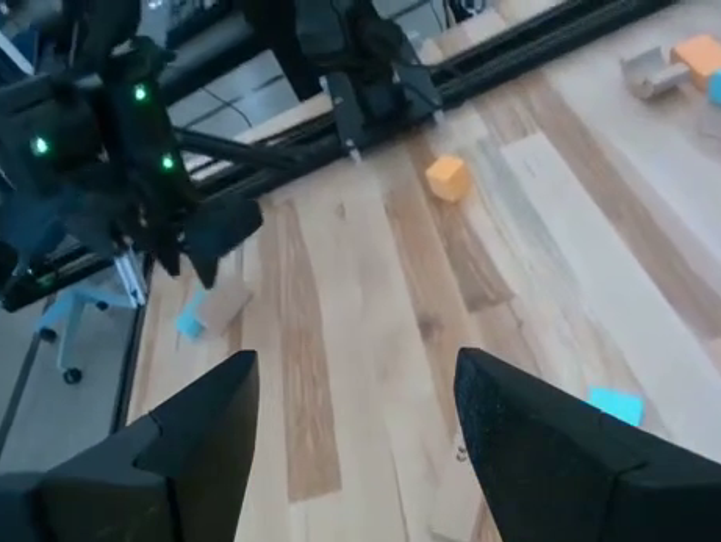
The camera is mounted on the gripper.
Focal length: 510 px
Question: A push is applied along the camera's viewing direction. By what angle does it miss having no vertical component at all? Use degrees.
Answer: 45

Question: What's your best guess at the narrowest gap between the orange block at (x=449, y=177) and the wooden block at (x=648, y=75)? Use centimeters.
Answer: 17

